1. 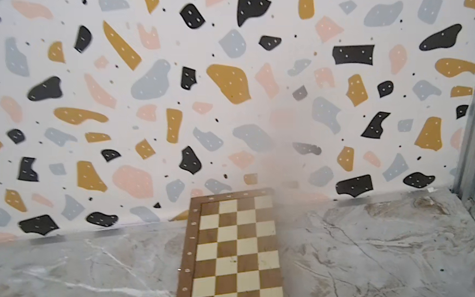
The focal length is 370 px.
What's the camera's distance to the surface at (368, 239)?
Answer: From the viewpoint of this photo, the surface at (368, 239) is 46.7cm away.
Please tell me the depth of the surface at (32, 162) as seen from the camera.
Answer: The camera's distance to the surface at (32, 162) comes out to 54.7cm.
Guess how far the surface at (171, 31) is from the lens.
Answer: The surface at (171, 31) lies at roughly 45.6cm from the camera.
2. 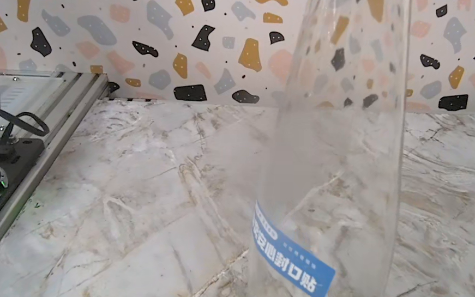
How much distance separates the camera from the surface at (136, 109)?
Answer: Along the camera's viewing axis, the surface at (136, 109) is 57.7cm out.
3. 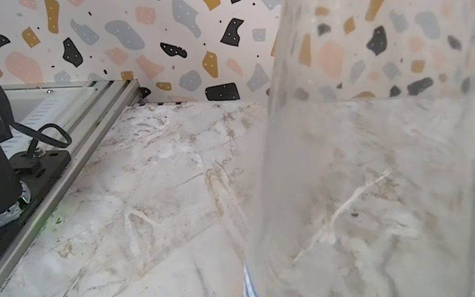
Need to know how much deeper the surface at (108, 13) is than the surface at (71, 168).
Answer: With the surface at (71, 168) set to zero depth, the surface at (108, 13) sits at 14.9cm.
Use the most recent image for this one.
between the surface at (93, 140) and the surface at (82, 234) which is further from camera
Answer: Between the surface at (82, 234) and the surface at (93, 140), the one that lies farther from the camera is the surface at (93, 140).
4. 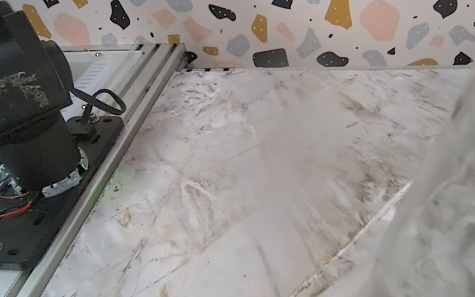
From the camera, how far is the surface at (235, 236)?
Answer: The surface at (235, 236) has a depth from the camera of 30.9cm.
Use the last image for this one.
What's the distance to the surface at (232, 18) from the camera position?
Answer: In camera coordinates, the surface at (232, 18) has a depth of 59.0cm.
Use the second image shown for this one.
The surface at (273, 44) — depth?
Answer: The distance between the lens and the surface at (273, 44) is 63.9cm.
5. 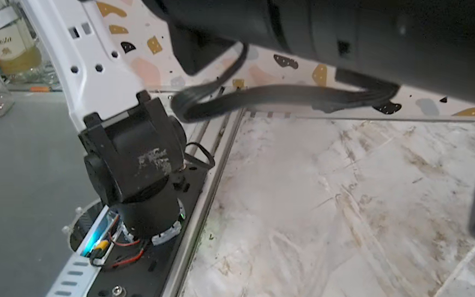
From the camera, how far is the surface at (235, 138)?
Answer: Seen from the camera, the surface at (235, 138) lies at a depth of 55.3cm.
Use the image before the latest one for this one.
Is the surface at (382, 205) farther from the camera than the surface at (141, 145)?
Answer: no
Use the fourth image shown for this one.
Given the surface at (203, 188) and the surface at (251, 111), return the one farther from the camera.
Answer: Between the surface at (203, 188) and the surface at (251, 111), the one lying at greater depth is the surface at (251, 111).
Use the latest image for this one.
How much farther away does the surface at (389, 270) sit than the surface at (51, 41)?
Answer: The camera's distance to the surface at (389, 270) is greater than its distance to the surface at (51, 41) by 4.8cm.
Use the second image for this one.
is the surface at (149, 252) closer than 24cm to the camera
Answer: no
